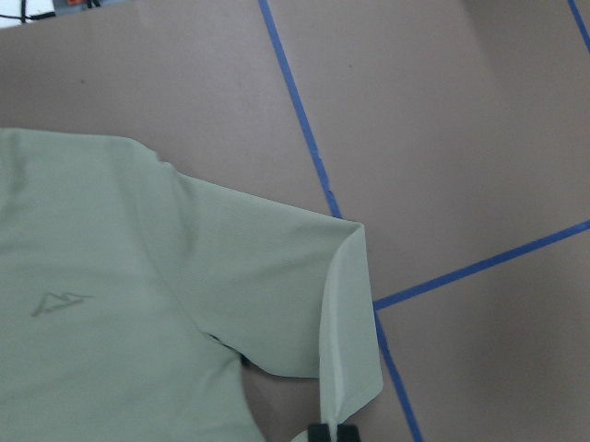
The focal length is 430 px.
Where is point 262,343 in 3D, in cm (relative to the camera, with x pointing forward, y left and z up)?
(42.9, 3.4, -12.5)

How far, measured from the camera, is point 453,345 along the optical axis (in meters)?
0.457

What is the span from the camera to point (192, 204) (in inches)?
17.49

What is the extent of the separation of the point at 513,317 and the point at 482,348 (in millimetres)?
51

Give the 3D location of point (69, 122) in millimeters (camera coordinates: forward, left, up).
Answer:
(441, 234, 101)

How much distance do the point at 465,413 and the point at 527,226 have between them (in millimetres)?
222

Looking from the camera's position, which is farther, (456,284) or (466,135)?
(466,135)

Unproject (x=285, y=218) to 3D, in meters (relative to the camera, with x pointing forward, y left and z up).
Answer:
(0.456, 0.012, 0.001)

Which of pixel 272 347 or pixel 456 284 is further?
pixel 456 284

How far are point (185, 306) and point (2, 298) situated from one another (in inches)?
6.72

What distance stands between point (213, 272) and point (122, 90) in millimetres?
217

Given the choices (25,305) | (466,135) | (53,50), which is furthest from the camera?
(466,135)

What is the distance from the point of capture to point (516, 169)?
0.505 meters

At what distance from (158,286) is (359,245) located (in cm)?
21.0

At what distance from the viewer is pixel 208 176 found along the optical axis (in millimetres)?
452

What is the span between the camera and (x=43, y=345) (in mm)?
399

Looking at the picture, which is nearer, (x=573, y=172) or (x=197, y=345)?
(x=197, y=345)

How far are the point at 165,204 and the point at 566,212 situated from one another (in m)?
0.460

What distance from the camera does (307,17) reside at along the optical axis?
19.66 inches

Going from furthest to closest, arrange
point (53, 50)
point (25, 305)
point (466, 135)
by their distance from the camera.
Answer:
point (466, 135)
point (53, 50)
point (25, 305)

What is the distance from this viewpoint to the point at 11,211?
1.369 feet

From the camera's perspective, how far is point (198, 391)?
1.328 ft

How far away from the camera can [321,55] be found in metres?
0.494
